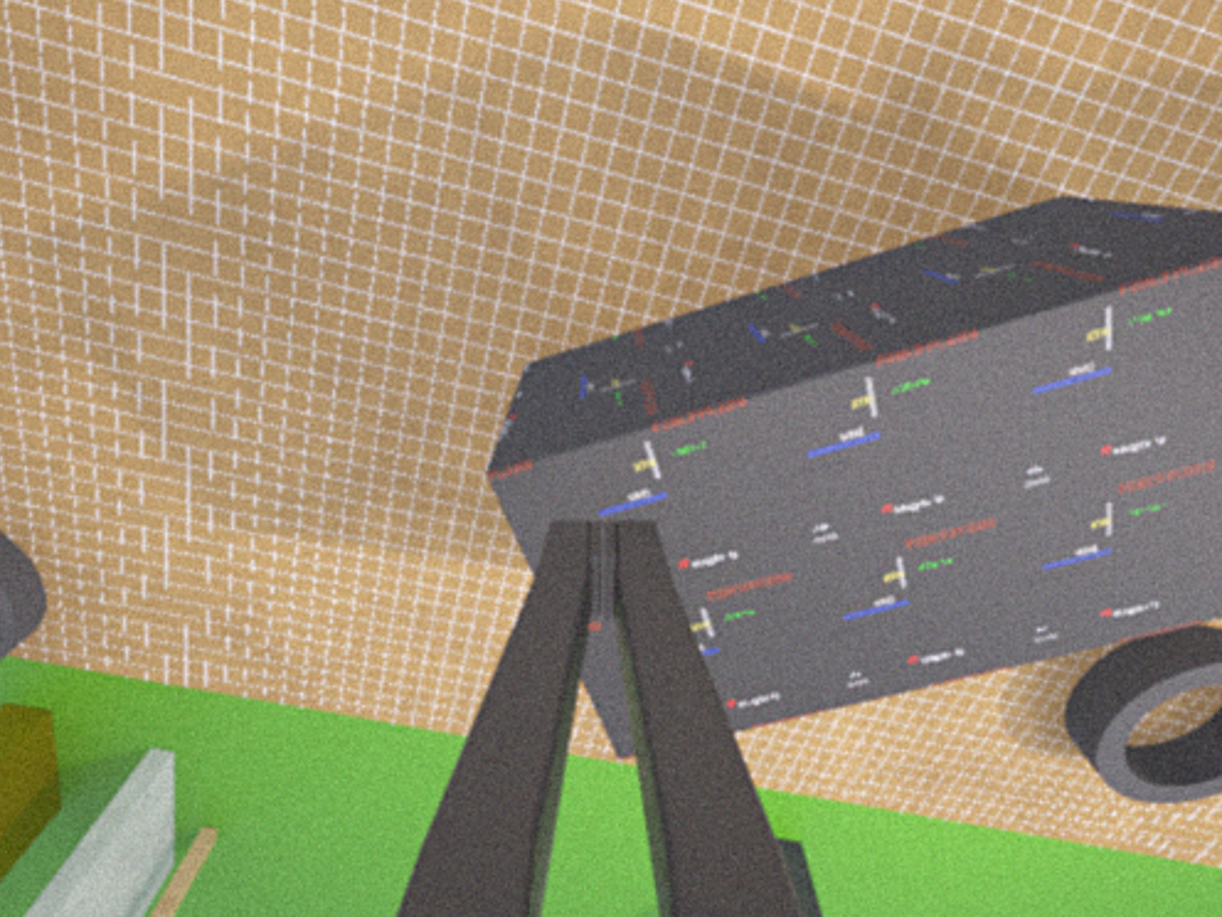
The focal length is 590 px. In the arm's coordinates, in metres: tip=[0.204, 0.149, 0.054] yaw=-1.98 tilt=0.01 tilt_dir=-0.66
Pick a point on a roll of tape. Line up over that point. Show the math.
Roll of tape: at (1203, 748)
Going straight down, the gripper lands at: (603, 495)
Gap right in the image ≈ 0.337 m
Gap up in the image ≈ -0.215 m
Image right, in the arm's axes = (cos(yaw), sin(yaw)) = (cos(-1.98), sin(-1.98)) = (-0.398, -0.917)
Image up, in the arm's axes = (-sin(yaw), cos(yaw)) = (0.917, -0.398)
Move = gap right · image right + gap up · image up = 0.337 · (-0.398, -0.917) + (-0.215) · (0.917, -0.398) = (-0.331, -0.223) m
Goal = tip + move = (0.204, 0.149) + (-0.331, -0.223) = (-0.127, -0.074) m
Distance to move = √((-0.331)² + (-0.223)²) = 0.399 m
Lined up before moving (within 0.02 m)? 0.399 ≥ 0.02, so no
